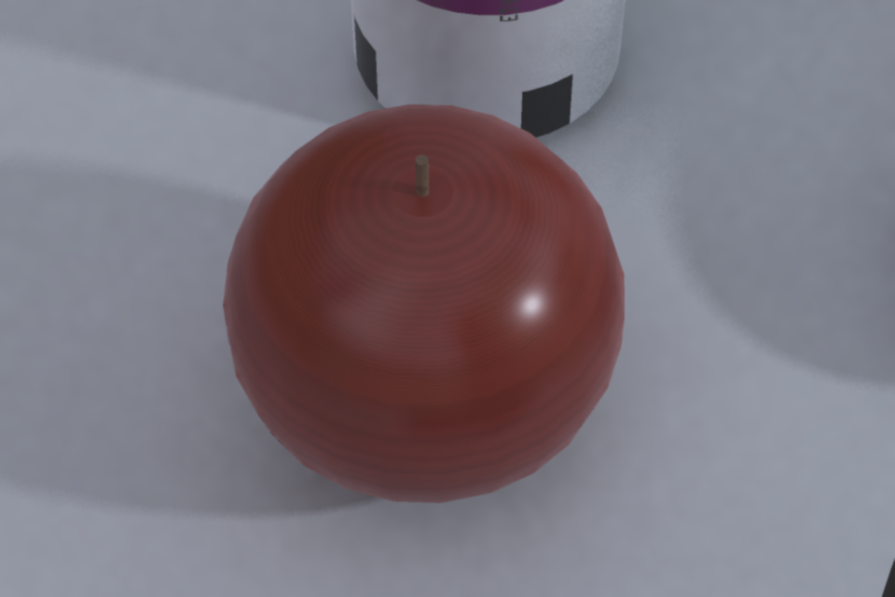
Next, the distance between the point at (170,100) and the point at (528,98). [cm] 9.2 centimeters
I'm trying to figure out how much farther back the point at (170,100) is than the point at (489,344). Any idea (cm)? 12.0 centimeters
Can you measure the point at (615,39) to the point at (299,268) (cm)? 13.2 centimeters
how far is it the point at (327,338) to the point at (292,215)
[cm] 2.7 centimeters
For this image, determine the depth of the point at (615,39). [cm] 54.3 centimeters
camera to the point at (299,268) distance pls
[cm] 44.5 centimeters
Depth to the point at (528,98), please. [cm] 53.1 centimeters
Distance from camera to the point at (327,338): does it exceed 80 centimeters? Nope
